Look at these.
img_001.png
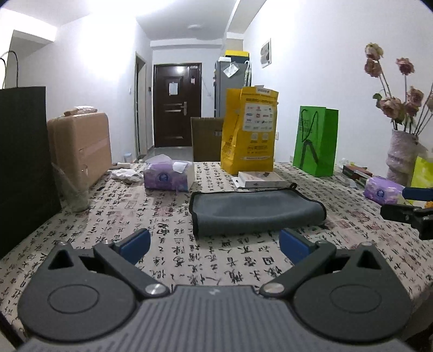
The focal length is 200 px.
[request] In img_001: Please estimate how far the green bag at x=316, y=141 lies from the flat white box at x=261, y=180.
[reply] 30.8 cm
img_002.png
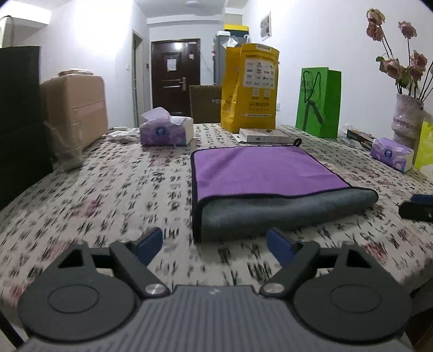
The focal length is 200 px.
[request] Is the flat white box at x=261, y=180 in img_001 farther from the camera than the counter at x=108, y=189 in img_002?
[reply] yep
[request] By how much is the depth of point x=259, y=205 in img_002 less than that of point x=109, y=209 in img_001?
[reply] 21.7 cm
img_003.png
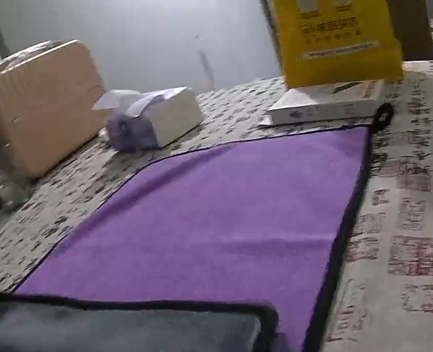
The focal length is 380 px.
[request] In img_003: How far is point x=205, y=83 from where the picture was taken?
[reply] 317.4 cm
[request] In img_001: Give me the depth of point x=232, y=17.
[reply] 256.5 cm
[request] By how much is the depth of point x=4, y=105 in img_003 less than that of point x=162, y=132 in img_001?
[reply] 414.8 cm
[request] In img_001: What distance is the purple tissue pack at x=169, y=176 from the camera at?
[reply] 55.4 cm
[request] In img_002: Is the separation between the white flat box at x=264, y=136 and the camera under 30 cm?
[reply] nope
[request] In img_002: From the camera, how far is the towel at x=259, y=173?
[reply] 36.6 cm
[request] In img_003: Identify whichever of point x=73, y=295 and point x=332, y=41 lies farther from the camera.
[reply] point x=332, y=41
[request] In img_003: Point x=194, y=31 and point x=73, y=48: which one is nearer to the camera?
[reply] point x=73, y=48
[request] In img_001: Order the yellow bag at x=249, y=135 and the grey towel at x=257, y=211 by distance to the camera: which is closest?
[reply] the grey towel
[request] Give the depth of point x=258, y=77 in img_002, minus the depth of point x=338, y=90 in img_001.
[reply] -44.5 cm
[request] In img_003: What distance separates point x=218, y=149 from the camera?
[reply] 44.6 cm
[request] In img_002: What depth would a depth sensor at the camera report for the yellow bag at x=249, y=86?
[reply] 59.2 cm
